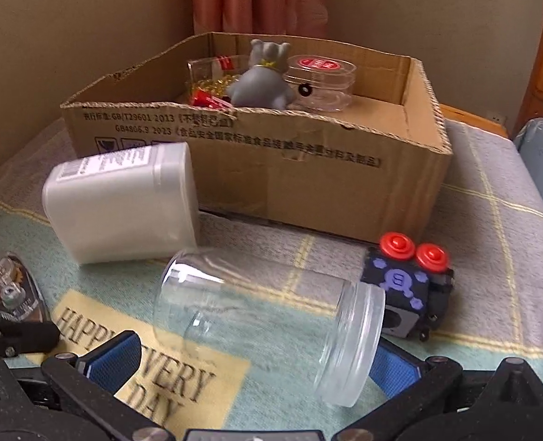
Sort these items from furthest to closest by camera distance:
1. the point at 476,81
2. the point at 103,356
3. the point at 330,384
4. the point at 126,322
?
the point at 476,81 > the point at 126,322 > the point at 330,384 > the point at 103,356

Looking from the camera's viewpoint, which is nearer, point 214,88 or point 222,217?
point 222,217

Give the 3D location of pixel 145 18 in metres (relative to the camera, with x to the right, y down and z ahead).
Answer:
(-0.205, -0.346, 0.488)

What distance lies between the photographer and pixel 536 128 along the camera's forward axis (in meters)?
0.791

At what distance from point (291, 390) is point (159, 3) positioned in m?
0.626

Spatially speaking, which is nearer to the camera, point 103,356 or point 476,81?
point 103,356

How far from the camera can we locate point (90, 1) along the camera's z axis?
365 millimetres

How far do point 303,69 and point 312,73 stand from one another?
10mm

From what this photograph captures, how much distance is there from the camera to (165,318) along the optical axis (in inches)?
5.39

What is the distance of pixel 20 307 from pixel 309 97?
30.3 cm

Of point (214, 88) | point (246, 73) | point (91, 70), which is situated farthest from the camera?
point (91, 70)

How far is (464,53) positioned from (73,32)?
45.63 inches

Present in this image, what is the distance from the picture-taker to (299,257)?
208mm

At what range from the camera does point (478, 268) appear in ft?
0.676

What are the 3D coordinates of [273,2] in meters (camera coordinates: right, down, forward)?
(0.008, -0.433, 0.588)

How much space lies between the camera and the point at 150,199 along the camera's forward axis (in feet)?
0.555

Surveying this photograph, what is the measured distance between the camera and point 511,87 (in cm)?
96.5

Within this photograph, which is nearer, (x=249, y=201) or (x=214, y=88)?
(x=249, y=201)

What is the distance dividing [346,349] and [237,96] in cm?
23.5

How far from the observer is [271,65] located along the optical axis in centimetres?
28.9

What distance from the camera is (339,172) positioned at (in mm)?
186

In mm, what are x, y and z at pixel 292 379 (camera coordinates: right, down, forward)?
(10, 74, 151)

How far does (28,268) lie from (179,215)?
123 mm
